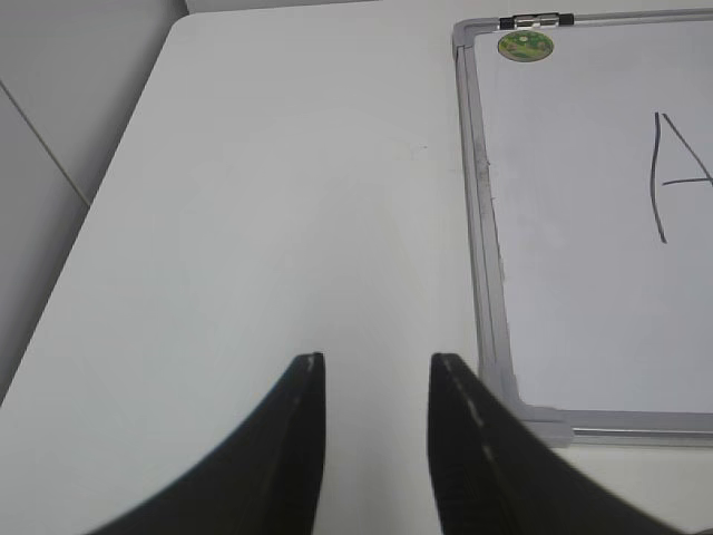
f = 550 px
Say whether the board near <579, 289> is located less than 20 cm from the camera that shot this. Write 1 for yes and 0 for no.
0
